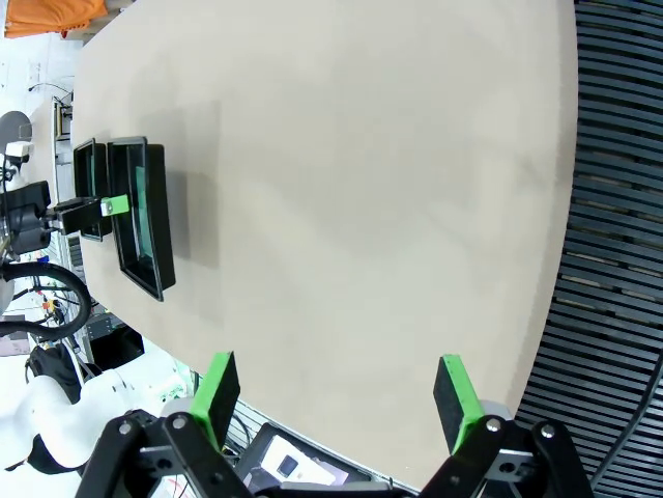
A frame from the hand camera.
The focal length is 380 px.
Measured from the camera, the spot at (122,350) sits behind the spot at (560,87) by 80.6 in.
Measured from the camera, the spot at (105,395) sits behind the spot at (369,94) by 16.5 in.
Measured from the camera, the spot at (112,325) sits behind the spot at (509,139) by 59.1 in.
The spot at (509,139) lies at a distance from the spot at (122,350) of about 104.1 in.
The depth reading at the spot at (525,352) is 9.5 in.
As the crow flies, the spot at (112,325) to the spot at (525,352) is 78.5 in.
